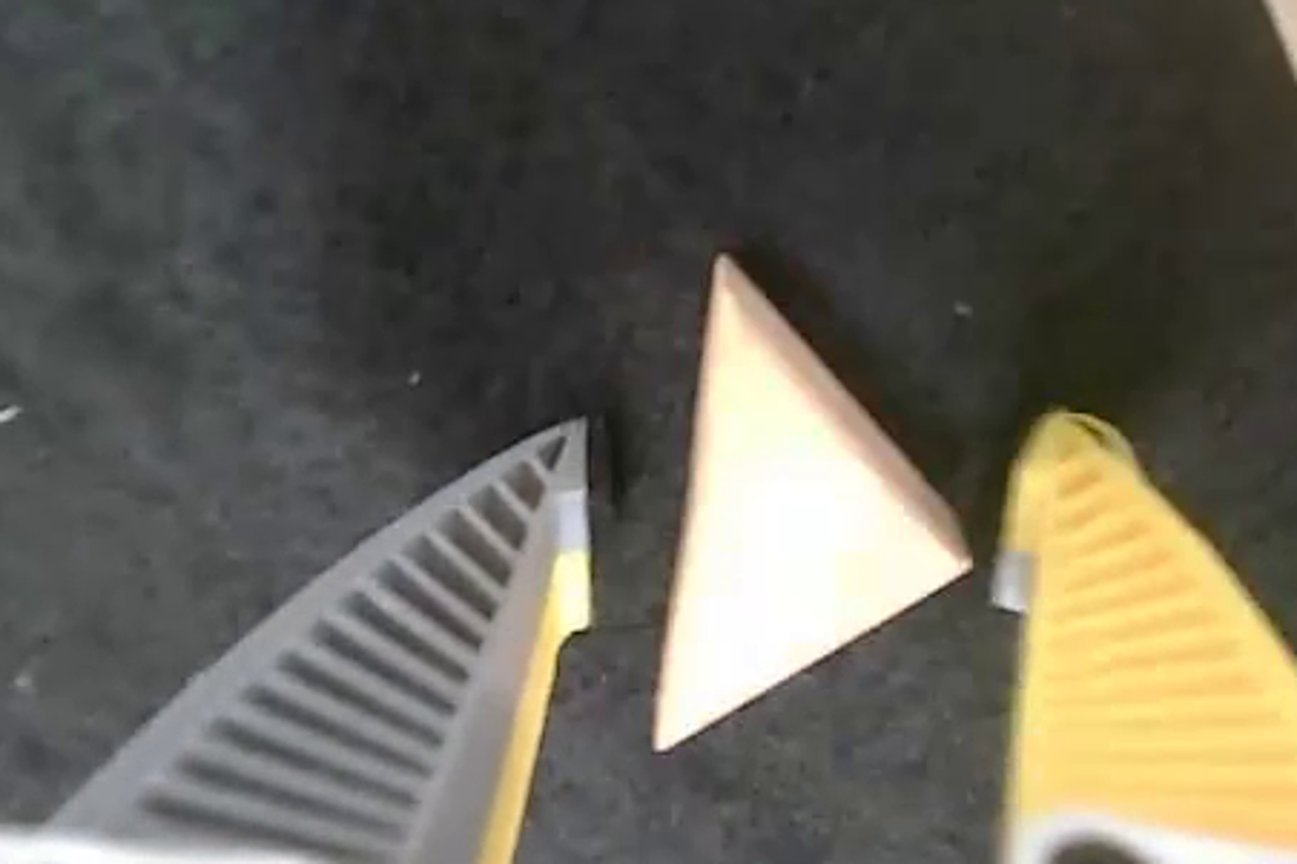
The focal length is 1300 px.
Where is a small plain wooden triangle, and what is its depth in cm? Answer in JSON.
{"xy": [787, 509], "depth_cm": 10.9}
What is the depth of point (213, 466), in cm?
11.3
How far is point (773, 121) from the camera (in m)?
0.101
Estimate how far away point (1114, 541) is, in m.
0.102
